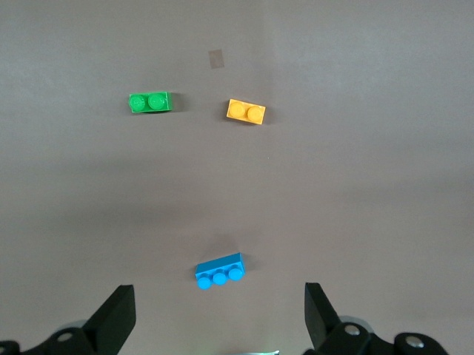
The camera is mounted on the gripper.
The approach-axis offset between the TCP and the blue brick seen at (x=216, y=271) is thirty-nine centimetres.
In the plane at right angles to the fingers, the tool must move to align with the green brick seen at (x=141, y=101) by fifteen centimetres to the left and sixteen centimetres up.
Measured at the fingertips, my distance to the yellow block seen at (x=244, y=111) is thirty-seven centimetres.
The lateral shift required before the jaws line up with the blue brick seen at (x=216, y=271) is three centimetres to the left.
